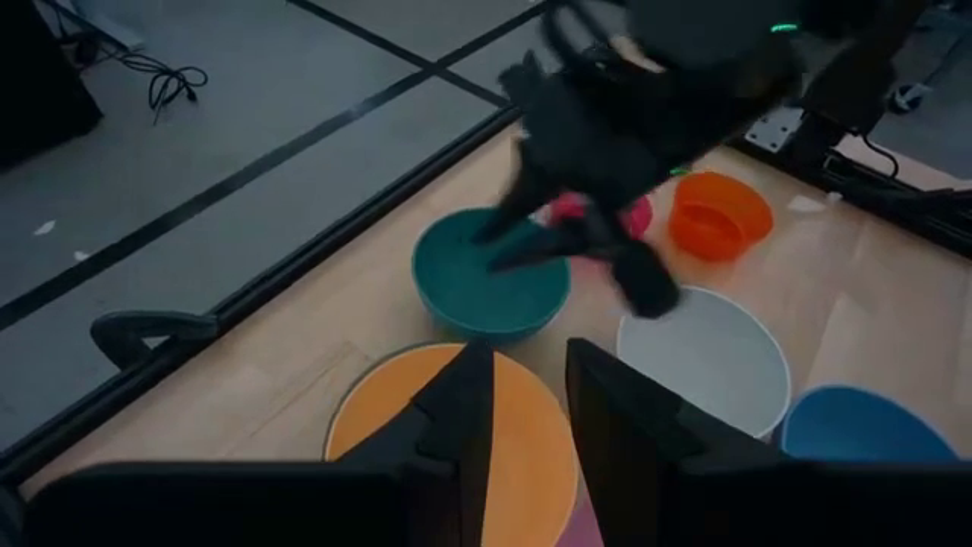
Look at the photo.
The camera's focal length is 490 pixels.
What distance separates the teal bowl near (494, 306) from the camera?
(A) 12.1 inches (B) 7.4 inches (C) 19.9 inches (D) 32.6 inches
(C)
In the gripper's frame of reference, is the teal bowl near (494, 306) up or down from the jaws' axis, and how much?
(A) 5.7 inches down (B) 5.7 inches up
(A)
